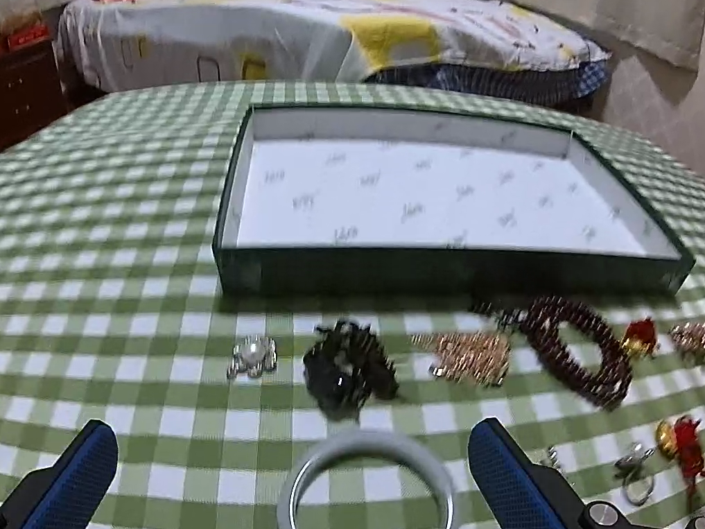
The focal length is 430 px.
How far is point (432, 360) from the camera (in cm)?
19.8
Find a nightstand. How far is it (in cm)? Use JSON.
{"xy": [18, 91], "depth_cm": 154.2}
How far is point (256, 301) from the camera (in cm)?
22.7
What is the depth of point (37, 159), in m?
0.381
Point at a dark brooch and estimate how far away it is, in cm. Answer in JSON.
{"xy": [349, 369], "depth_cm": 18.7}
